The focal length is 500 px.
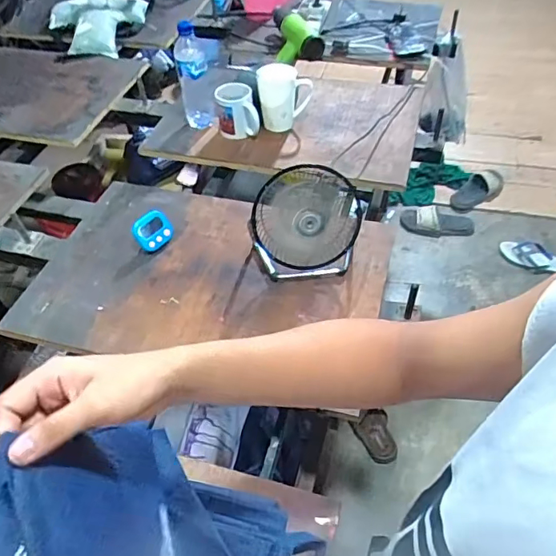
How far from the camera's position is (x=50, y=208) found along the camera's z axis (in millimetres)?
1045

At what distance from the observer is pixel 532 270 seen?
2.13 meters

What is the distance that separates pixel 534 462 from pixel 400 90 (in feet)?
4.18

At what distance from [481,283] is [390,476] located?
96.1 centimetres

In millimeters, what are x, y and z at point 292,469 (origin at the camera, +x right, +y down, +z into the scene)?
(42, 580, 1523)

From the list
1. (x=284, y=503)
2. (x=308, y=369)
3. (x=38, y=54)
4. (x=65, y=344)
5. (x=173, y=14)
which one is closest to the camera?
(x=308, y=369)

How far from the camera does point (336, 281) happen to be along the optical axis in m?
0.89

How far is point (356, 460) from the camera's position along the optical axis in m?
1.56

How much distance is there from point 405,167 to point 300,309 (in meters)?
0.46

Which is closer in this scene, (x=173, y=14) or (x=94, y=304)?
(x=94, y=304)

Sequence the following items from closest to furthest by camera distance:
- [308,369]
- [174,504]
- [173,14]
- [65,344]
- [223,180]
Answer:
1. [308,369]
2. [174,504]
3. [65,344]
4. [223,180]
5. [173,14]

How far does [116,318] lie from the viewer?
0.85 metres

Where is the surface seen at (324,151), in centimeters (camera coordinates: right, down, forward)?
(10.6, -28.6, 114.0)

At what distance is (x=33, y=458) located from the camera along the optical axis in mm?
343

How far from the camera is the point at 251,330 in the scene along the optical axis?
2.706 ft

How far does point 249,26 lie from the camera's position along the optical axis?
1554 millimetres

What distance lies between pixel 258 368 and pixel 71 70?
53.38 inches

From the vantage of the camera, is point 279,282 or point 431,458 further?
point 431,458

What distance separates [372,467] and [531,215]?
4.945ft

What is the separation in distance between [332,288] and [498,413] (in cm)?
54.6

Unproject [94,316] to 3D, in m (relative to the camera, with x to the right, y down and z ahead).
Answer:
(-0.308, 0.064, 0.844)

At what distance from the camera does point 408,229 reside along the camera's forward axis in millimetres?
2291

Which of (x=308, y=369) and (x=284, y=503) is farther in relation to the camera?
(x=284, y=503)
